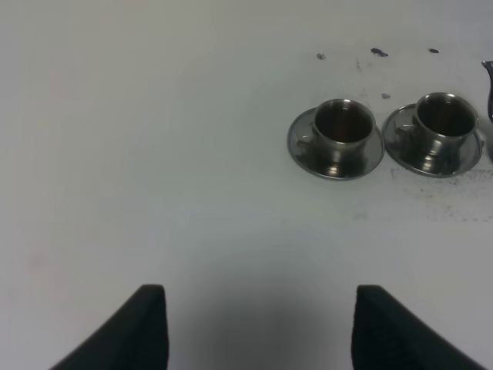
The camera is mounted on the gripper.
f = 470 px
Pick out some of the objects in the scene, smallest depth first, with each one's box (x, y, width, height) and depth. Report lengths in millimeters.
metal cup: [313, 99, 63, 65], 451 mm
metal cup: [411, 92, 67, 68], 455 mm
metal saucer: [287, 108, 97, 72], 459 mm
metal saucer: [382, 104, 100, 74], 468 mm

